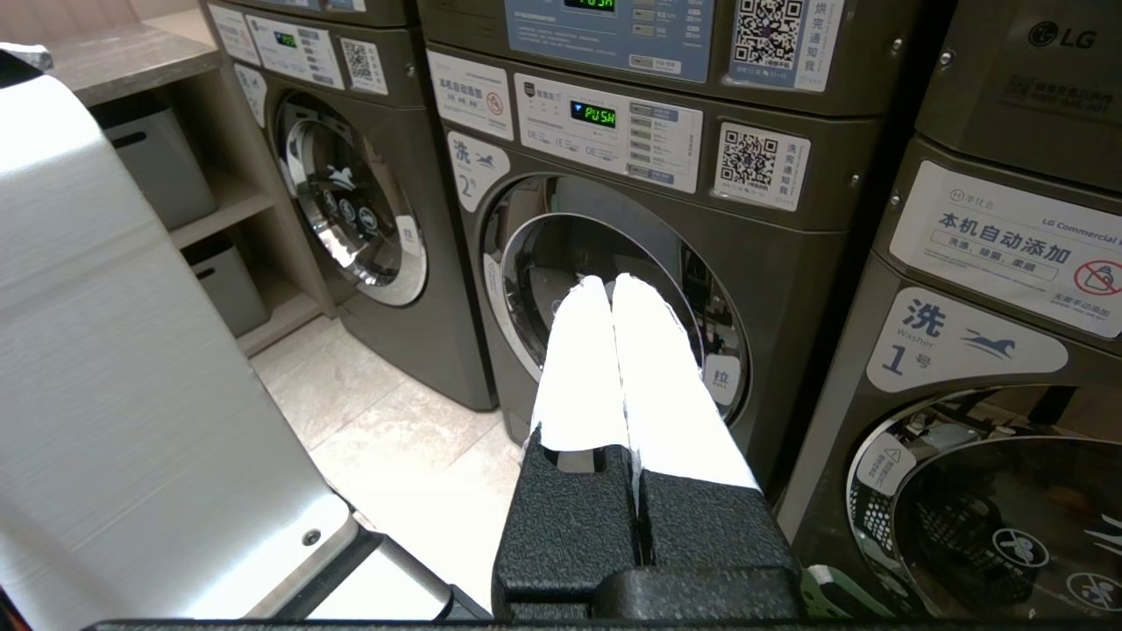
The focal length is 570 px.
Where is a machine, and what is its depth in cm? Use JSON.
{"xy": [333, 80], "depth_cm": 107.4}
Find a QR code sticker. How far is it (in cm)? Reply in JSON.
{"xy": [769, 53], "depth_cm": 56.0}
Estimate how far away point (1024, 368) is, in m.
0.548
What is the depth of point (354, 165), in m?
1.240
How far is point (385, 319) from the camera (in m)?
1.591
